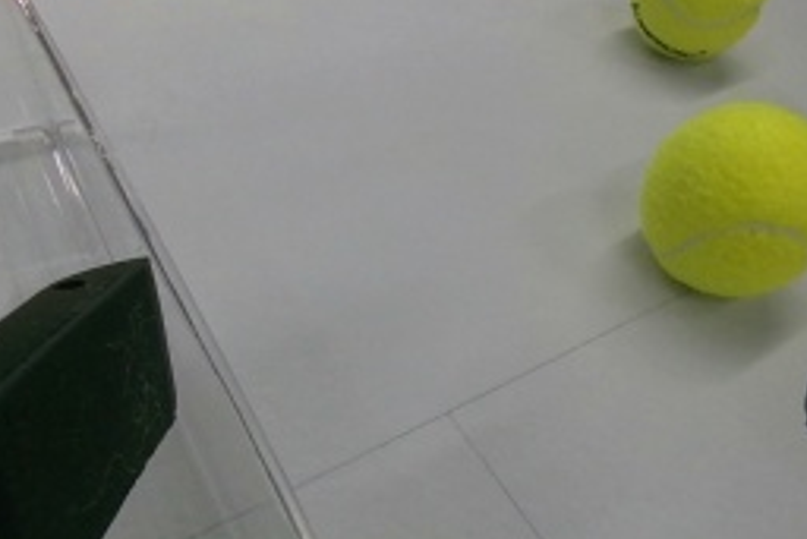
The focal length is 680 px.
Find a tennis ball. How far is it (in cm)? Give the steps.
Pixel: (745, 181)
Endpoints: (742, 102), (742, 294)
Apparent size = 294 - 102 = 192 px
True size ~ 6.2 cm
Depth = focal length * true size / apparent size = 680 * 6.2 / 192 = 22.0 cm
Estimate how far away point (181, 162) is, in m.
0.263
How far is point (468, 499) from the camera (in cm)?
18.9
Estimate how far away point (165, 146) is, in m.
0.268
